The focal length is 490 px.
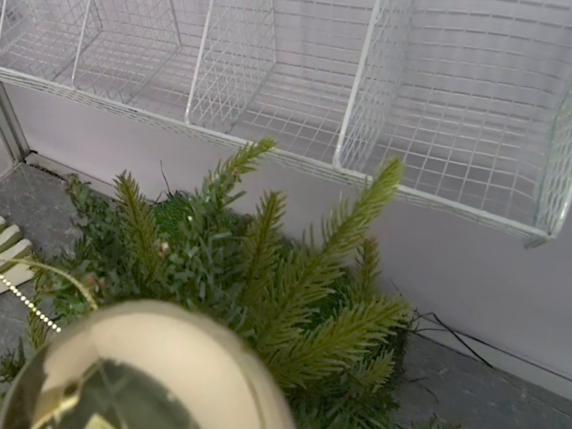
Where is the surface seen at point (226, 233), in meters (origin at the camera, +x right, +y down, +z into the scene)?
(-0.023, 0.007, 0.184)

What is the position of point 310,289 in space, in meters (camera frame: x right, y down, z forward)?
(0.008, 0.029, 0.222)

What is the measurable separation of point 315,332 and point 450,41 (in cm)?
25.6

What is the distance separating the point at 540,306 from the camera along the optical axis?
0.536 meters

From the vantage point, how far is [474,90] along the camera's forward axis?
1.382 ft

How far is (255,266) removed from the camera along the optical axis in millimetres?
225

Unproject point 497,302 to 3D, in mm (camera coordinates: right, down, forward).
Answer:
(190, 78, 556)

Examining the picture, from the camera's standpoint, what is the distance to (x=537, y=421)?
54.7 cm

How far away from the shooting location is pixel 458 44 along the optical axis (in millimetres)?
402

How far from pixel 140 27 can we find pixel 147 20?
0.014 m

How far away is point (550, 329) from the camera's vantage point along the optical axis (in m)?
0.547

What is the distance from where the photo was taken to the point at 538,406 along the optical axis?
556 millimetres

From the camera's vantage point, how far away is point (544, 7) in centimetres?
36.2

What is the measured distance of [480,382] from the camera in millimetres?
568
